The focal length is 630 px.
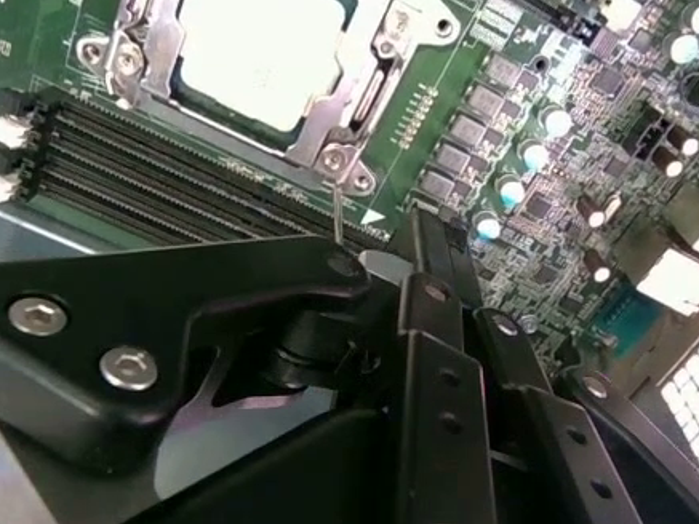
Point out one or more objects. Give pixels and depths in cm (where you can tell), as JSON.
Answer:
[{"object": "thin wire lever", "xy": [336, 210]}, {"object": "cpu cover", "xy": [349, 112], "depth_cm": 20.0}]

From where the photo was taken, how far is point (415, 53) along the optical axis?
0.644ft

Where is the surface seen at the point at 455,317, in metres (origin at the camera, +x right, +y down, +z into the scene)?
(0.019, 0.010, 0.115)

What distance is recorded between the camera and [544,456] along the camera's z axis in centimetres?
8.5

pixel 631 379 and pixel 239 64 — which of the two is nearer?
pixel 239 64

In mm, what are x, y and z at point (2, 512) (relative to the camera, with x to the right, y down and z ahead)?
(-39, 28, 71)

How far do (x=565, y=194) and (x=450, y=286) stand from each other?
0.107m

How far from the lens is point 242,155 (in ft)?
0.705

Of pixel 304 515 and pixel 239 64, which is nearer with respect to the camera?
pixel 304 515

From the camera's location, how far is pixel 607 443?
0.104 m

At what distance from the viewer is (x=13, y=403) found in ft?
0.226

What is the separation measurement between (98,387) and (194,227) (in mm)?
163

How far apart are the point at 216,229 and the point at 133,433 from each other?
0.163m

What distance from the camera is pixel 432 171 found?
0.682 ft

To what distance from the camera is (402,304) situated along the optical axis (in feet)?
0.372

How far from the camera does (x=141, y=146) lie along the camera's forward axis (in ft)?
0.702

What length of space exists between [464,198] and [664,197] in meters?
0.068

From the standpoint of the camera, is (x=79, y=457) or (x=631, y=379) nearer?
(x=79, y=457)
